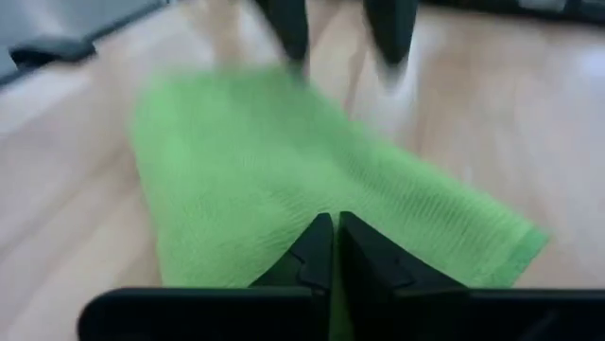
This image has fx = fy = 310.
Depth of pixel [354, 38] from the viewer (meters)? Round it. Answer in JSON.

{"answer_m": 0.31}

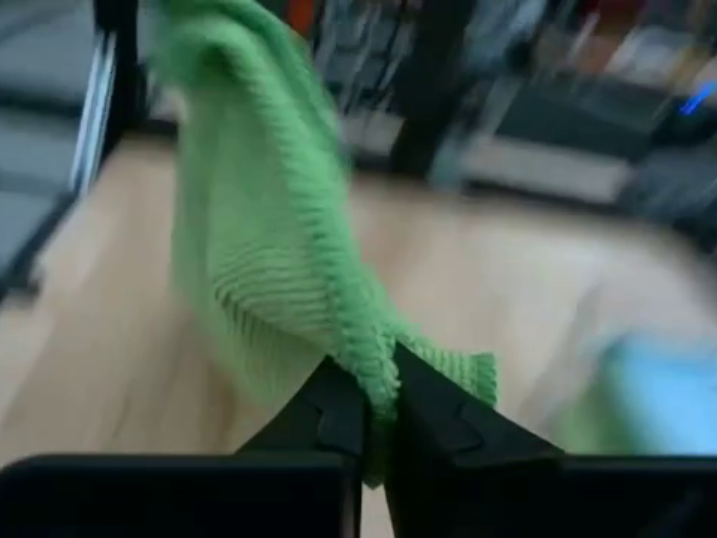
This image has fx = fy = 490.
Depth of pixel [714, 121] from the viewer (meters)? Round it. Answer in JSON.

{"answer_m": 2.81}

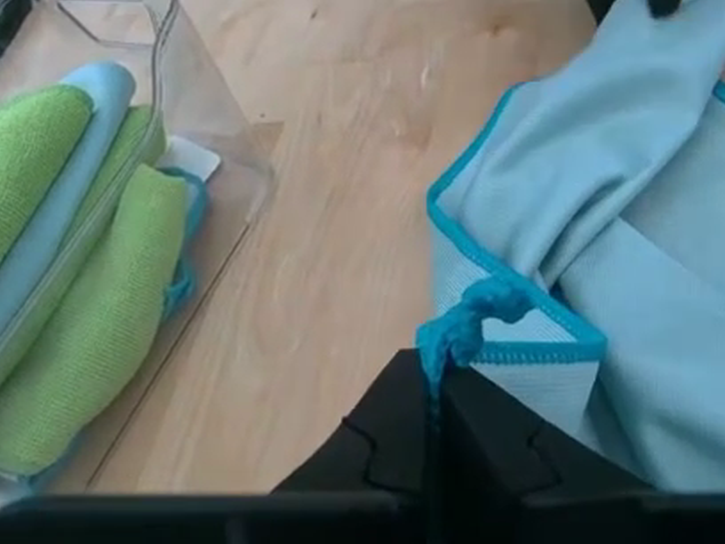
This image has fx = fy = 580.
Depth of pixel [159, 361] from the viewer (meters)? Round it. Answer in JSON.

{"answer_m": 0.28}

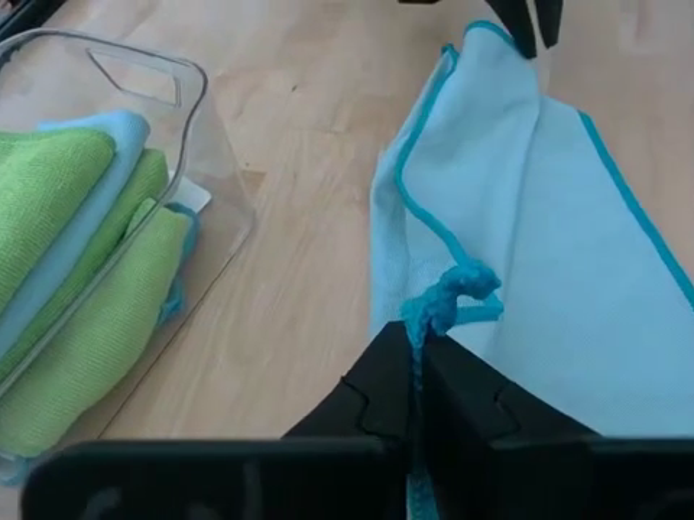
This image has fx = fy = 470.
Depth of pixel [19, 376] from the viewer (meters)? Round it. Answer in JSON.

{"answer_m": 0.24}

